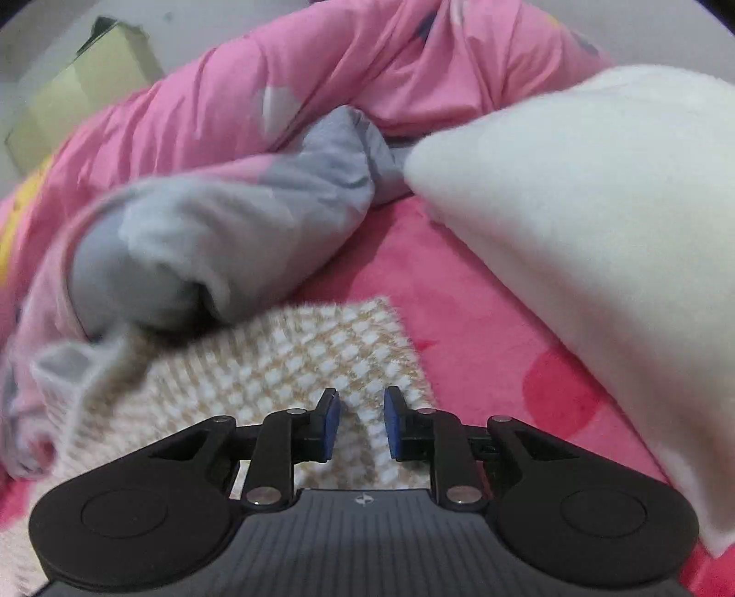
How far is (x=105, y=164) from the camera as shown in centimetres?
23.1

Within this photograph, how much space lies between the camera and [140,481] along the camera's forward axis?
0.178 feet

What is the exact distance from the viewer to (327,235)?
20.7 cm

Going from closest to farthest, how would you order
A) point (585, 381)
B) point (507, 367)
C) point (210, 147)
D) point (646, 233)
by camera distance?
point (646, 233), point (585, 381), point (507, 367), point (210, 147)

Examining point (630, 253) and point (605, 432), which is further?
point (605, 432)

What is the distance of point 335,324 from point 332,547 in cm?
12.1

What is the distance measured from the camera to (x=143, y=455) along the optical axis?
63 millimetres

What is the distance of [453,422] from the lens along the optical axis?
3.64 inches

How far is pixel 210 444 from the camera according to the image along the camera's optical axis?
74 millimetres

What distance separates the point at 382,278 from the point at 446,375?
8.9 cm

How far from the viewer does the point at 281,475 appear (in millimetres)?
65

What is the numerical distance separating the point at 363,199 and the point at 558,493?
0.227 m

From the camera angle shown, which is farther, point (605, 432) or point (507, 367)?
point (507, 367)

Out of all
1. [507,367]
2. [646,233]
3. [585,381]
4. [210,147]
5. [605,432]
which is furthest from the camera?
[210,147]

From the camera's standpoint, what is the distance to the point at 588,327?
13.3 centimetres

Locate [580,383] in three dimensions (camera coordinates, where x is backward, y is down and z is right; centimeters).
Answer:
(-15.1, 3.6, 11.2)

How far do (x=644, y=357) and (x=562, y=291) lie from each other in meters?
0.055

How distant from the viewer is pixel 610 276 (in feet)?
0.347

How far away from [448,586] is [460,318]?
0.192m

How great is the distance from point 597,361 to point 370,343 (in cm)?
11.1

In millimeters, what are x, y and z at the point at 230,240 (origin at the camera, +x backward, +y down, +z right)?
(-165, -38, -70)

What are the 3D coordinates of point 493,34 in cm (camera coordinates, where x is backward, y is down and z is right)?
(-26.5, -30.8, 14.0)

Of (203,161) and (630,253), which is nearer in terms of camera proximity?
(630,253)
